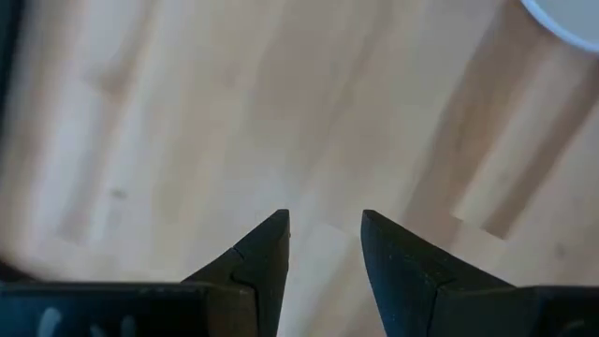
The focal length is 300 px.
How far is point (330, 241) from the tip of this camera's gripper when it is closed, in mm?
140

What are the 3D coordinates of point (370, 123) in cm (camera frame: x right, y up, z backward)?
(5.0, 3.5, -22.3)

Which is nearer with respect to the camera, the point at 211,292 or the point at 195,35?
the point at 211,292

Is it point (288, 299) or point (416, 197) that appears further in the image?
point (288, 299)

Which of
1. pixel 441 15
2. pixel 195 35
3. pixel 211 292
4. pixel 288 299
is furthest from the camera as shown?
pixel 288 299

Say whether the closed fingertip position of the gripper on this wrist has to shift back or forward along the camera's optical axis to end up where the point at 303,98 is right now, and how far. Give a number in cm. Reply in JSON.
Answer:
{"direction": "forward", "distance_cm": 11.6}

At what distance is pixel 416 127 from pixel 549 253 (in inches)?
5.43

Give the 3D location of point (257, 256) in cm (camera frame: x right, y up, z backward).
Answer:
(-1.0, -1.9, -6.9)

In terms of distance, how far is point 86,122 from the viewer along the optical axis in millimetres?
250

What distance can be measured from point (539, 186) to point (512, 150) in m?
0.03

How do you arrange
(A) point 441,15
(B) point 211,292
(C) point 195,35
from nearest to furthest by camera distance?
(B) point 211,292 < (A) point 441,15 < (C) point 195,35

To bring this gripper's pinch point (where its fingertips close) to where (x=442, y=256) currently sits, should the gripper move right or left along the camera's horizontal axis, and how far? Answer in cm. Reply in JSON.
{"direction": "right", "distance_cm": 2.3}

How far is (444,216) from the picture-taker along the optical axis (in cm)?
22.9

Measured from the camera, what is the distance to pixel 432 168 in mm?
223

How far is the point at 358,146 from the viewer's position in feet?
0.74

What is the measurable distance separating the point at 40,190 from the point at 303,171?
0.780 ft

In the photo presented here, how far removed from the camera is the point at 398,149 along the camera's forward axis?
0.734ft

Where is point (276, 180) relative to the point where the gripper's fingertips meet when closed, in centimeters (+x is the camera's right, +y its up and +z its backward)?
(-3.0, 1.2, -13.0)

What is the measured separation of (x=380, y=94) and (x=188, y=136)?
0.15 metres

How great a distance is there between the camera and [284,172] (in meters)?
0.24

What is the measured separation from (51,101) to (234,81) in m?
0.16

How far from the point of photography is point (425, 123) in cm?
21.8

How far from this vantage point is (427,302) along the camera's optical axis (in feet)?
0.21

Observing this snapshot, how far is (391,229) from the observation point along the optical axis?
88mm

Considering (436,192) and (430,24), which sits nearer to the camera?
(430,24)

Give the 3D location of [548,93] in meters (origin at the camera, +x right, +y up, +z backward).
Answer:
(0.169, 0.053, -0.204)

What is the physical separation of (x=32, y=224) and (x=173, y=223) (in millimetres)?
140
